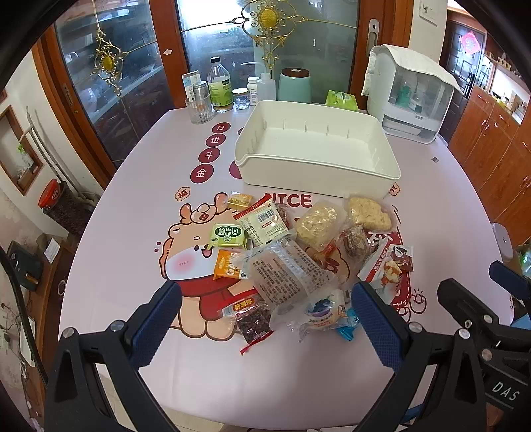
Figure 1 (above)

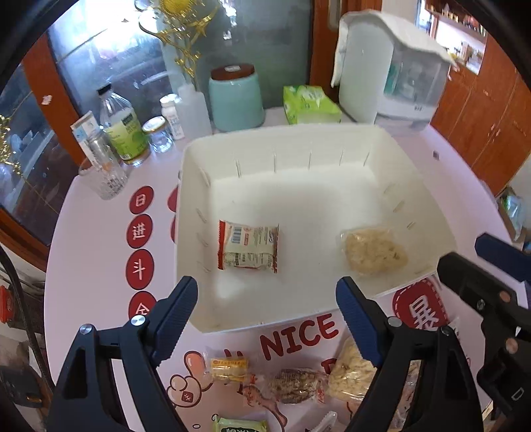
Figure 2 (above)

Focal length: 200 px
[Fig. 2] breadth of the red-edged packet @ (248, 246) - 7.5cm
